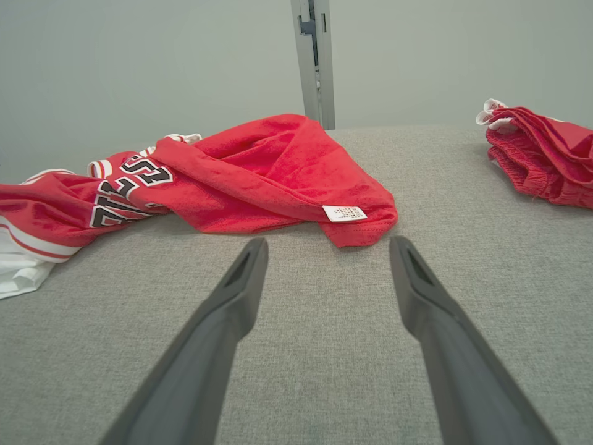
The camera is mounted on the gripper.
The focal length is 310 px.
In this picture, how far from the camera is point (157, 86)?
[A] 139.7 cm
[B] 23.4 cm
[C] 42.4 cm
[D] 77.0 cm
Answer: [D] 77.0 cm
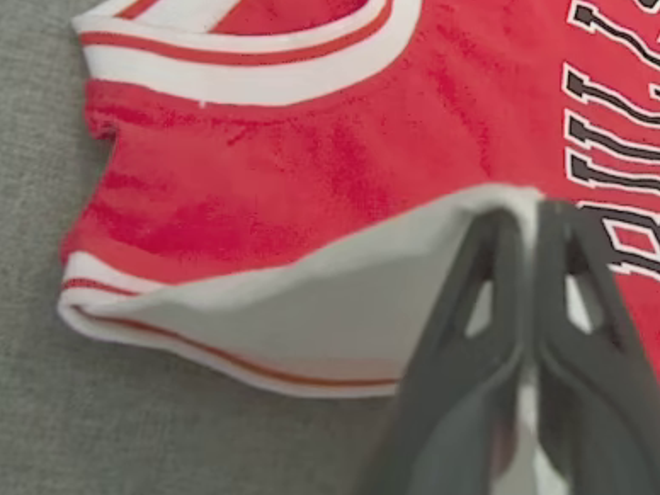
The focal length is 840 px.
In this picture, how far from the camera is point (487, 386)?
[A] 15.1 cm
[B] 7.4 cm
Answer: [B] 7.4 cm
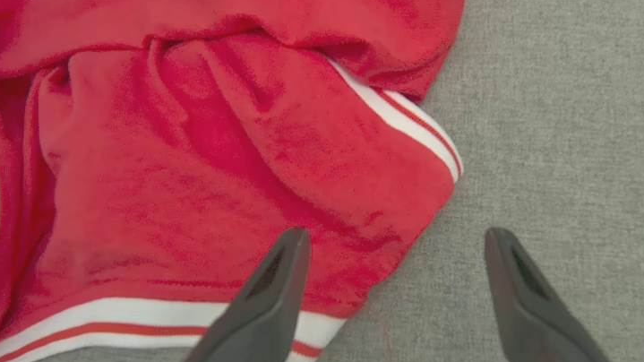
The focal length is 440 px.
In this picture, how far from the camera is point (536, 306)?
[A] 7.0 cm
[B] 3.5 cm
[C] 27.0 cm
[D] 13.7 cm
Answer: [A] 7.0 cm
